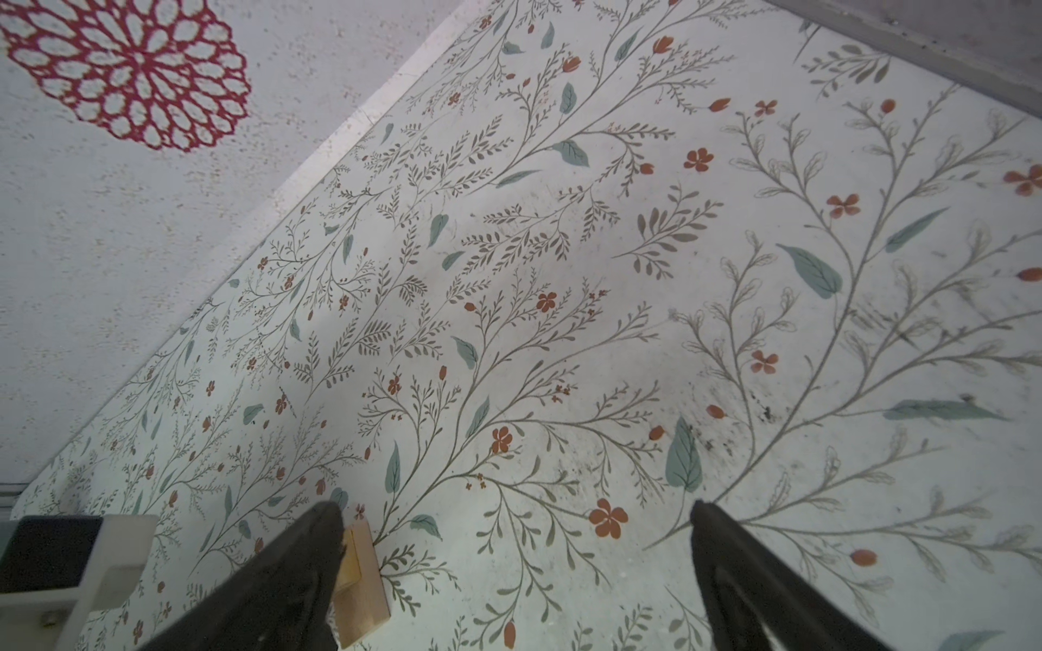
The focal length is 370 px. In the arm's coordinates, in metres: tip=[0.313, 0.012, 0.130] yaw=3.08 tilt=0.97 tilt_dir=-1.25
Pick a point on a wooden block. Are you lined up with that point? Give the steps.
Wooden block: at (360, 602)
Going straight down, the gripper lands at: (623, 503)
Error right in the image ≈ -0.160 m
Error up in the image ≈ -0.051 m
Image right, in the arm's axes = (cos(yaw), sin(yaw)) = (cos(3.08), sin(3.08)) = (-0.998, 0.062)
Image up, in the arm's axes = (-sin(yaw), cos(yaw)) = (-0.062, -0.998)
Move = error right · image right + error up · image up = -0.160 · (-0.998, 0.062) + (-0.051) · (-0.062, -0.998) = (0.163, 0.041) m
Target = tip + move = (0.313, 0.012) + (0.163, 0.041) = (0.476, 0.053) m
Distance to move = √(0.163² + 0.041²) = 0.168 m
Lined up (within 0.02 m)? 0.168 ≥ 0.02, so no
